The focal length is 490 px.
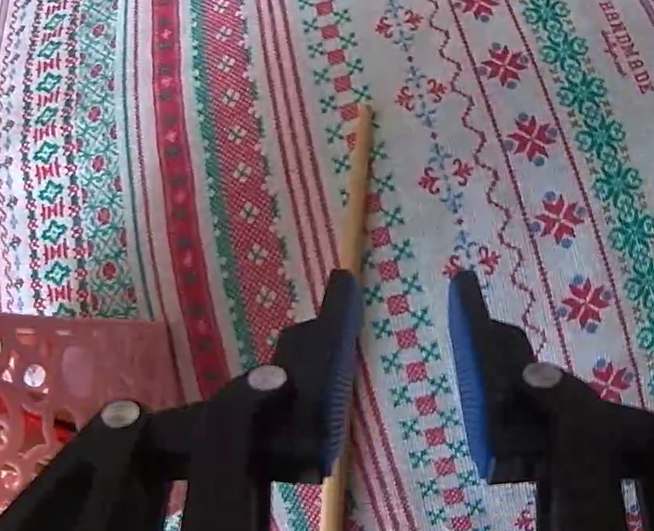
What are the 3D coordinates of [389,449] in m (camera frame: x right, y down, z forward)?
(0.018, 0.060, 0.147)

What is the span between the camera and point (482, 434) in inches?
2.99

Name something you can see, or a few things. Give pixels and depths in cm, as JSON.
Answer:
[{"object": "pink perforated basket", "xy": [20, 393], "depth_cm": 9.5}, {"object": "bare wooden chopstick", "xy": [352, 221], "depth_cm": 15.2}, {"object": "patterned tablecloth", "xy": [578, 1], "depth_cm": 14.0}]

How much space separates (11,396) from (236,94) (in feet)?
0.42

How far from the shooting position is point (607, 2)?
0.450 feet

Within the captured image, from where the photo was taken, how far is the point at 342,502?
0.15 metres

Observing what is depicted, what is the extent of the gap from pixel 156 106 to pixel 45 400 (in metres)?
0.12

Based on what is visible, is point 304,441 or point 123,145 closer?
point 304,441

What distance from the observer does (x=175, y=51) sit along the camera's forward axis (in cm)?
17.6

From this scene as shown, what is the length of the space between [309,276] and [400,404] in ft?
0.16

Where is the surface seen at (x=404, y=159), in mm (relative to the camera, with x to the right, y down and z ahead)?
(25, -34, 152)

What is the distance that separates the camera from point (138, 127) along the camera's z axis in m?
0.18

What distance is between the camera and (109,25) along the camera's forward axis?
0.611 ft

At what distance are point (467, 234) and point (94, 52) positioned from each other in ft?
0.58

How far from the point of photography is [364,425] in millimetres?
150

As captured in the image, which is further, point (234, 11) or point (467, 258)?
point (234, 11)

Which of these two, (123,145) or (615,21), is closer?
(615,21)

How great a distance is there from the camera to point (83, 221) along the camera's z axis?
0.18 metres
